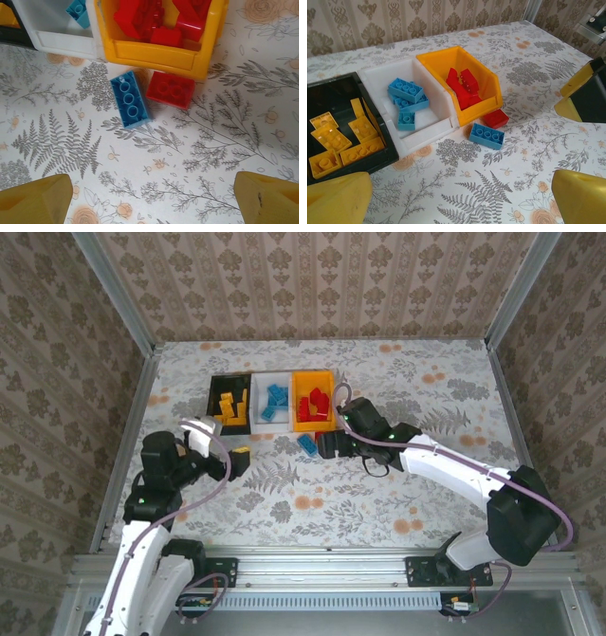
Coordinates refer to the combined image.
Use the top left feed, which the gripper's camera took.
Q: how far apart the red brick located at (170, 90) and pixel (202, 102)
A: 1.6 inches
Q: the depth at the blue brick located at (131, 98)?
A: 8.7 inches
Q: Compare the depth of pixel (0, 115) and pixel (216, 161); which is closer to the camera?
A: pixel (216, 161)
